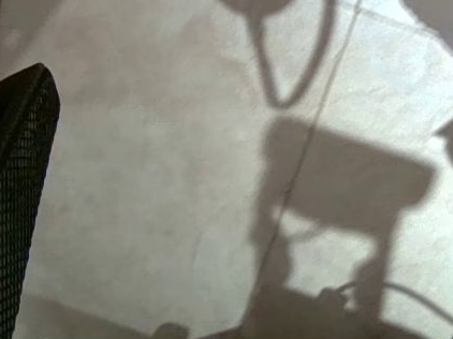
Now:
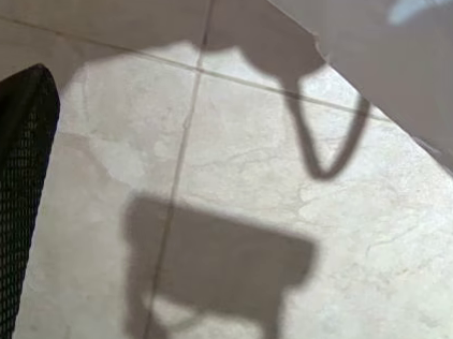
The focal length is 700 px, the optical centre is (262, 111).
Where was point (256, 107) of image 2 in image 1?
[403, 45]
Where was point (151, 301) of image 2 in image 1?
[280, 214]
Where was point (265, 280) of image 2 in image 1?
[386, 201]
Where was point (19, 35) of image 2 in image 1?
out of view
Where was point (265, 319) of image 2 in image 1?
[380, 236]
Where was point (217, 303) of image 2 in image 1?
[339, 218]
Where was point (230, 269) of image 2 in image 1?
[356, 189]
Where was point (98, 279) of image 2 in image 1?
[234, 191]
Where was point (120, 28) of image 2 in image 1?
out of view
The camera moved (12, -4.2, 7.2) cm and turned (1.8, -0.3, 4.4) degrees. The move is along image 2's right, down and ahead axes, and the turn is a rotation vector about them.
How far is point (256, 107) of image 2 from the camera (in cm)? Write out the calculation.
Same point in image 1: (403, 45)
Lens distortion: small
With the camera's turn undone = (403, 45) rotated by (-1.8, 0.3, -4.4) degrees = (402, 56)
Parallax in x = 402 - 256 = 146 px
Pixels from centre = 402 - 262 = 140 px
Depth = (focal length * move right - pixels from centre * move ahead) / parallax = (700 * 12 - 140 * 7.2) / 146 = (8400 - 1008) / 146 = 7392 / 146 = 50.6 cm
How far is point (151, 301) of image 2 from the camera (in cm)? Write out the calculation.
Same point in image 1: (280, 214)
Lens distortion: small
With the camera's turn undone = (280, 214) rotated by (-1.8, 0.3, -4.4) degrees = (293, 235)
Parallax in x = 293 - 151 = 142 px
Pixels from centre = 293 - 262 = 31 px
Depth = (focal length * move right - pixels from centre * move ahead) / parallax = (700 * 12 - 31 * 7.2) / 142 = (8400 - 223.2) / 142 = 8176.8 / 142 = 57.6 cm
